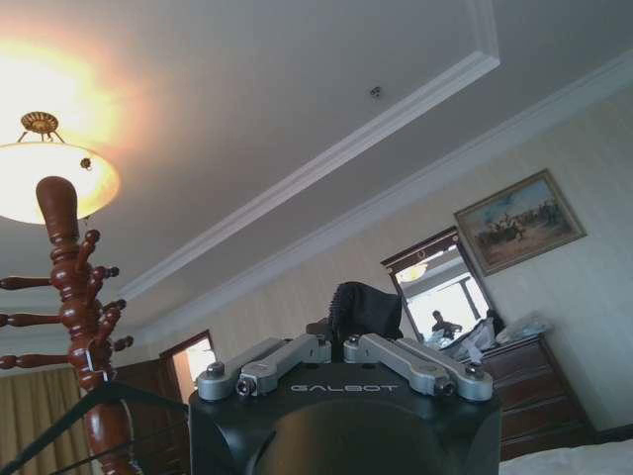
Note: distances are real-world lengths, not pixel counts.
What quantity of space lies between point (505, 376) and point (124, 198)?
288.3 cm

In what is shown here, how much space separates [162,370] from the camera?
4.944 meters

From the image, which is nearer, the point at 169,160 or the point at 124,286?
the point at 169,160

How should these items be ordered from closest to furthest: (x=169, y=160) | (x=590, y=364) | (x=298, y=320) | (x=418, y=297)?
(x=169, y=160) → (x=590, y=364) → (x=418, y=297) → (x=298, y=320)

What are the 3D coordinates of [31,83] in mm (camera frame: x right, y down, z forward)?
(-1184, -661, 1616)

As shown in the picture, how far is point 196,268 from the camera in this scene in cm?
387.7

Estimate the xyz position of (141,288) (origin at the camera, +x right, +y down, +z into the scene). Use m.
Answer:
(-1.699, 0.480, 3.848)

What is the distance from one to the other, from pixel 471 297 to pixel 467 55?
1.873 metres

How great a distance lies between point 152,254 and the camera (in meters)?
3.530

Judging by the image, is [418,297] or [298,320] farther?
[298,320]

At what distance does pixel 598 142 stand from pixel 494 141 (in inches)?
29.60

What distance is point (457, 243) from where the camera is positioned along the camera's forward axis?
11.022ft

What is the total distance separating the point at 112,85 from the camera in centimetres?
176.0

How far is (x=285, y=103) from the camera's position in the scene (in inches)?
90.30

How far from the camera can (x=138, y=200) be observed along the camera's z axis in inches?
105.28

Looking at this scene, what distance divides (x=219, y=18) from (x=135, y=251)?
2.304m

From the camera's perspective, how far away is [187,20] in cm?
160.9

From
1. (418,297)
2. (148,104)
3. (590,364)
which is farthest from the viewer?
(418,297)

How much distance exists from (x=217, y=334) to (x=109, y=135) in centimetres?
311.8

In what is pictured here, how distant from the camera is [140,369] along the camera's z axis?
4743 millimetres

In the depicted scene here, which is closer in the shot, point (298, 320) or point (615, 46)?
point (615, 46)

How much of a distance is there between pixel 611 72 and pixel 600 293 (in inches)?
67.46

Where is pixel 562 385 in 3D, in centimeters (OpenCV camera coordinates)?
(163.3, 94.8, 250.4)
